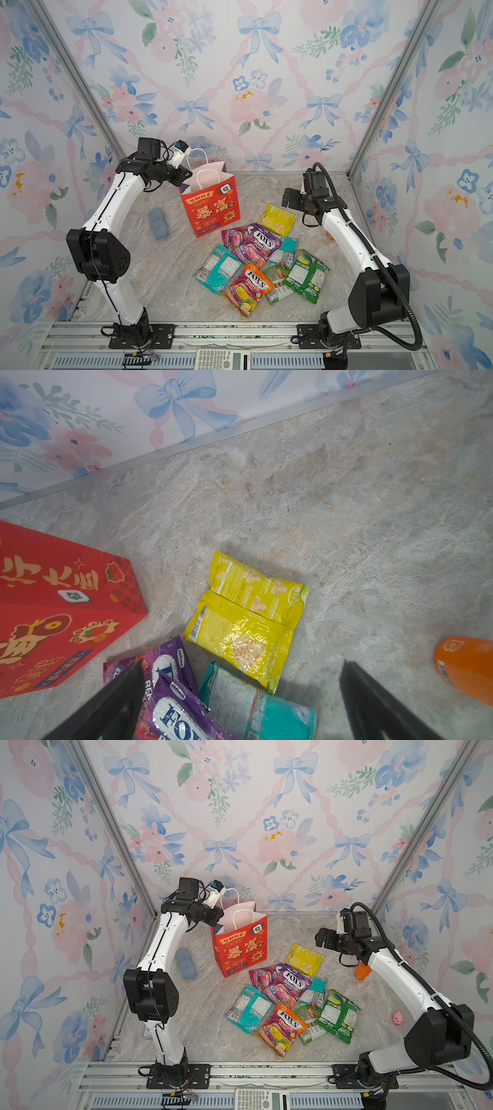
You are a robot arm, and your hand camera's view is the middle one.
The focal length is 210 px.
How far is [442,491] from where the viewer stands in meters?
0.27

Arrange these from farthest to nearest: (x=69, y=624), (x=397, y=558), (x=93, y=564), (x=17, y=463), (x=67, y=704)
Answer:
(x=17, y=463), (x=67, y=704), (x=93, y=564), (x=397, y=558), (x=69, y=624)

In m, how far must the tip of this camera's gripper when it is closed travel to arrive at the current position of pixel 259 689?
0.19

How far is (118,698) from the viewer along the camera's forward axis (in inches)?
2.71

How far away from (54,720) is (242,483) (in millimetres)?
487

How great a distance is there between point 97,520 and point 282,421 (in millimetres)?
404

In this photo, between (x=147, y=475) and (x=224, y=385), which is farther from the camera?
(x=147, y=475)

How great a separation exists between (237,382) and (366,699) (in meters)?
0.42

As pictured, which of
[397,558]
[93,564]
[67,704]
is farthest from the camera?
[67,704]

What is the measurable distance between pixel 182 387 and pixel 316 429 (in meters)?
0.23

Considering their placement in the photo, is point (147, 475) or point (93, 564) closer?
point (93, 564)

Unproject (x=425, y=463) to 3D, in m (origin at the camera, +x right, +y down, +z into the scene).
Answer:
(0.242, -0.116, 0.284)

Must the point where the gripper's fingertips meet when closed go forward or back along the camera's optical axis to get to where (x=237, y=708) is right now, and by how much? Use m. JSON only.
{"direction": "forward", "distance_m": 0.152}

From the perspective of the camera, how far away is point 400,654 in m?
0.24

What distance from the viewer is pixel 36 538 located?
0.24m

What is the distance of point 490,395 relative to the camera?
283 mm

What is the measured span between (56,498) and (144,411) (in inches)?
12.01

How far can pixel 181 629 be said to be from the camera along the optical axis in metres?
0.32

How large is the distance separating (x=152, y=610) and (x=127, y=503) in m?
0.21

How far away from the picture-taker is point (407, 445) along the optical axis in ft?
0.97

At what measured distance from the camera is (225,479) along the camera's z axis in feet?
1.20

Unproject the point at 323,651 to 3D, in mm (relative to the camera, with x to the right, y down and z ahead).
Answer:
(96, 114, 262)

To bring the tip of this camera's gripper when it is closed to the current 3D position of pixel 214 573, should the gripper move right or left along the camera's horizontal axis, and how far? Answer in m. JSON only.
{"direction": "left", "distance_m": 0.044}

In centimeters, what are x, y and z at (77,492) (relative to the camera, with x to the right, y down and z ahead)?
(-38.3, -13.2, 46.3)

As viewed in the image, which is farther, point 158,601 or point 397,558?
point 158,601

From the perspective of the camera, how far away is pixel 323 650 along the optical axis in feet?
0.86

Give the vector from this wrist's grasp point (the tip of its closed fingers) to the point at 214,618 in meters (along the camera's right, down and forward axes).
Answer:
(-0.042, 0.030, 0.183)
